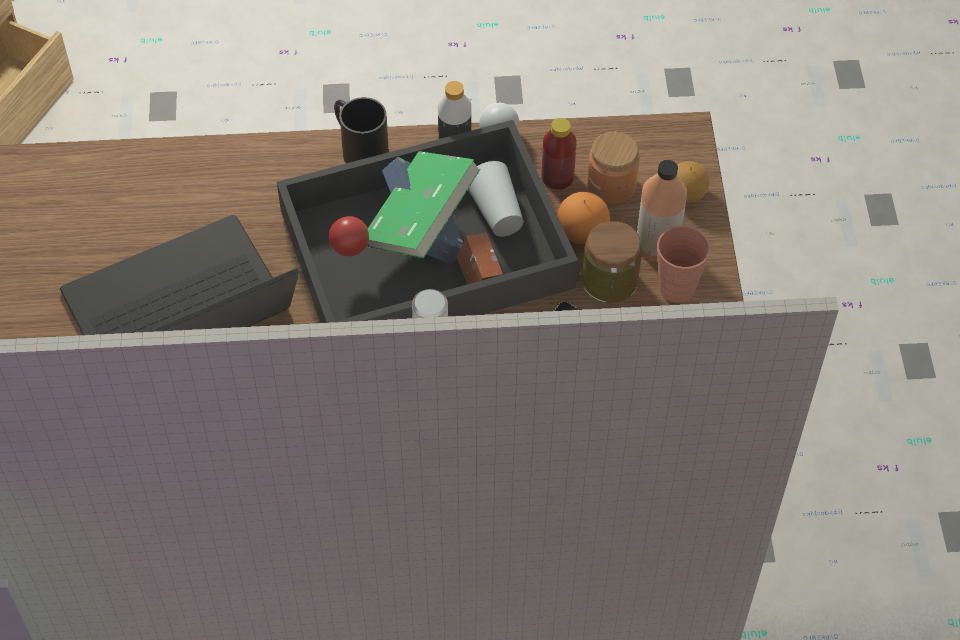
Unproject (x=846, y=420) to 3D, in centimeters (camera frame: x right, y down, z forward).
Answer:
(72.5, 19.9, 356.6)

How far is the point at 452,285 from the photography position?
2.847m

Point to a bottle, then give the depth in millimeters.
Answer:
(558,155), 2886 millimeters

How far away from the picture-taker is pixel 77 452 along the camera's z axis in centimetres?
242.3

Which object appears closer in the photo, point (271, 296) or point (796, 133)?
point (271, 296)

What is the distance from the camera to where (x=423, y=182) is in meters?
2.833

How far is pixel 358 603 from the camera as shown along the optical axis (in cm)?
286.6

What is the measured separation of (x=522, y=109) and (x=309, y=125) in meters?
0.474

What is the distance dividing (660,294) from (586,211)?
175mm

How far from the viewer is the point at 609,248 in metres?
2.760

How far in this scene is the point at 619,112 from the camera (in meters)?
4.012

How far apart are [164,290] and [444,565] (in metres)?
0.614

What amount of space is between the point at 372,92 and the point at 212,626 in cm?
153.1

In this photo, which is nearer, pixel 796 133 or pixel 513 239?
pixel 513 239

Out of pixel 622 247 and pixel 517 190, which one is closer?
pixel 622 247

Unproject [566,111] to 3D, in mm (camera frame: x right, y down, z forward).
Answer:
(193, -464, 4013)

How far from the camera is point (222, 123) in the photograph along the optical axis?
3990 millimetres

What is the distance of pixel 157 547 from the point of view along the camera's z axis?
2.664 m
